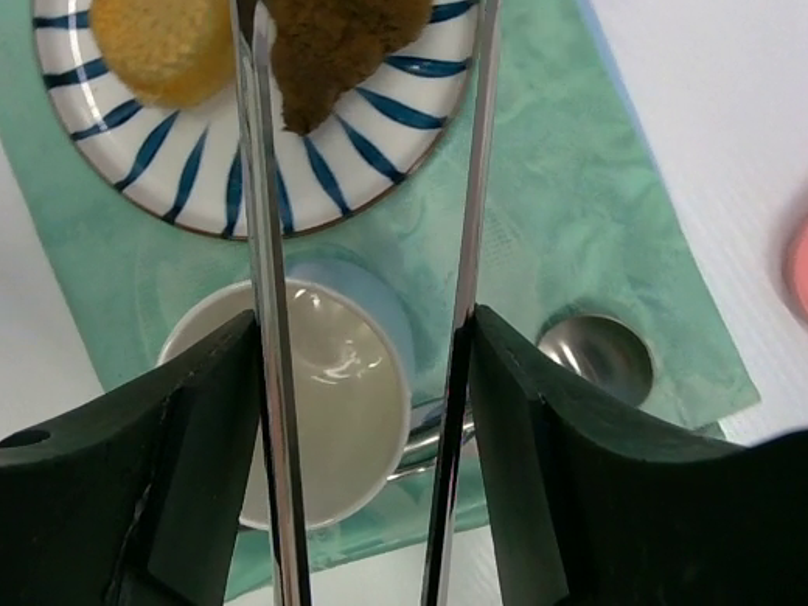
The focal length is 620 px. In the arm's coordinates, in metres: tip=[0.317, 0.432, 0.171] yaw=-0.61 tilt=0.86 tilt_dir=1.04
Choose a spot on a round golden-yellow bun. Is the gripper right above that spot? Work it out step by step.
Round golden-yellow bun: pixel (162, 31)
Where the gripper would land: (407, 273)
Gap right in the picture ~ -0.092 m
Gap up in the picture ~ 0.100 m
Picture right, in the arm's axes = (cos(yaw), sin(yaw)) = (cos(-0.61), sin(-0.61)) = (0.820, -0.573)
Picture up, in the arm's axes = (-sin(yaw), cos(yaw)) = (0.573, 0.820)
Move = gap right * picture right + gap up * picture up = -0.092 * (0.820, -0.573) + 0.100 * (0.573, 0.820) = (-0.018, 0.135) m
Target = tip + move = (0.317, 0.432) + (-0.018, 0.135) = (0.299, 0.567) m
Distance to move = sqrt((-0.018)**2 + 0.135**2) = 0.136 m
Lined up (within 0.02 m)? 0.136 >= 0.02, so no
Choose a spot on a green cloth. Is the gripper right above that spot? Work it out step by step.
Green cloth: pixel (583, 236)
Where the gripper would land: (407, 273)
Gap right in the picture ~ 0.078 m
Gap up in the picture ~ 0.016 m
Picture right, in the arm's axes = (cos(yaw), sin(yaw)) = (cos(-0.61), sin(-0.61)) = (0.820, -0.573)
Picture up, in the arm's axes = (-sin(yaw), cos(yaw)) = (0.573, 0.820)
Move = gap right * picture right + gap up * picture up = 0.078 * (0.820, -0.573) + 0.016 * (0.573, 0.820) = (0.073, -0.032) m
Target = tip + move = (0.317, 0.432) + (0.073, -0.032) = (0.390, 0.400) m
Distance to move = sqrt(0.073**2 + (-0.032)**2) = 0.080 m
Lined up (within 0.02 m)? 0.080 >= 0.02, so no
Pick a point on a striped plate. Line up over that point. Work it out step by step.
Striped plate: pixel (173, 162)
Where the gripper would land: (407, 273)
Gap right in the picture ~ -0.108 m
Gap up in the picture ~ 0.053 m
Picture right, in the arm's axes = (cos(yaw), sin(yaw)) = (cos(-0.61), sin(-0.61)) = (0.820, -0.573)
Picture up, in the arm's axes = (-sin(yaw), cos(yaw)) = (0.573, 0.820)
Move = gap right * picture right + gap up * picture up = -0.108 * (0.820, -0.573) + 0.053 * (0.573, 0.820) = (-0.058, 0.105) m
Target = tip + move = (0.317, 0.432) + (-0.058, 0.105) = (0.259, 0.537) m
Distance to move = sqrt((-0.058)**2 + 0.105**2) = 0.120 m
Lined up before the move (within 0.02 m)? 0.120 >= 0.02, so no
